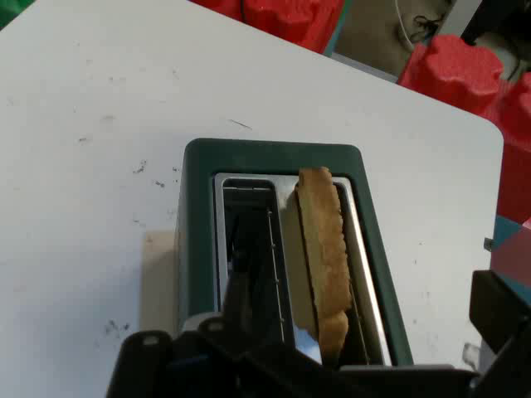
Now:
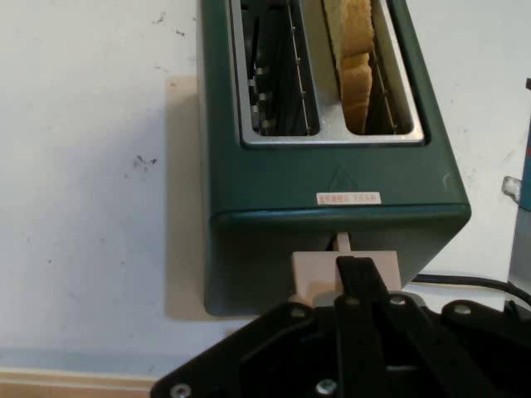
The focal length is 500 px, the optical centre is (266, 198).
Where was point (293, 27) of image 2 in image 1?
[273, 244]
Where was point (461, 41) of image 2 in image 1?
[423, 197]
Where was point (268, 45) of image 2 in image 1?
[247, 232]
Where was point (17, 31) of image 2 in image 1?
out of view
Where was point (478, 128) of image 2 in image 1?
[439, 291]
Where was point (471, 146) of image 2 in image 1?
[434, 310]
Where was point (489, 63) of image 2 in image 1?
[449, 221]
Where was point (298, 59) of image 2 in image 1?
[277, 280]
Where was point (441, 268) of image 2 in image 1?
out of view
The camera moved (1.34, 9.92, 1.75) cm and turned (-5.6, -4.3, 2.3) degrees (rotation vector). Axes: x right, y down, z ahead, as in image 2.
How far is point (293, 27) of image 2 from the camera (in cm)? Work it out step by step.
Same point in image 1: (273, 244)
Lens distortion: small
Without the rotation = (273, 244) rotated by (5.6, 4.3, -2.3) degrees = (311, 194)
Disparity in y = 194 - 27 = 167 px
Pixels from centre = 194 - 198 = -4 px
Depth = (focal length * move down - pixels from centre * move ahead) / disparity = (500 * 9.92 - (-4) * 1.75) / 167 = (4960 - (-7)) / 167 = 4967 / 167 = 29.7 cm
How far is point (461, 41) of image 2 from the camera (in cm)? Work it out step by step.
Same point in image 1: (423, 197)
Lens distortion: small
Without the rotation = (423, 197) rotated by (5.6, 4.3, -2.3) degrees = (465, 140)
Disparity in y = 140 - 41 = 99 px
Pixels from centre = 140 - 198 = -58 px
Depth = (focal length * move down - pixels from centre * move ahead) / disparity = (500 * 9.92 - (-58) * 1.75) / 99 = (4960 - (-101.5)) / 99 = 5061.5 / 99 = 51.1 cm
